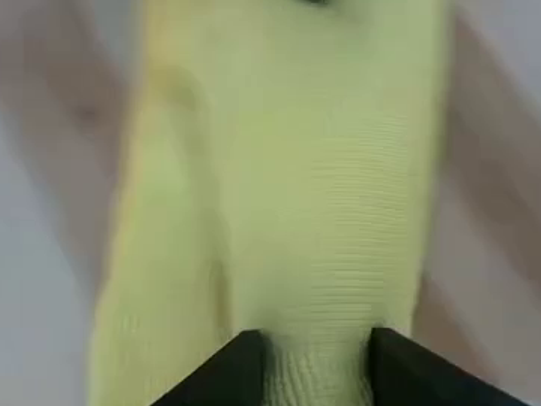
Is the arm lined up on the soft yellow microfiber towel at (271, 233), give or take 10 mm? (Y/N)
N
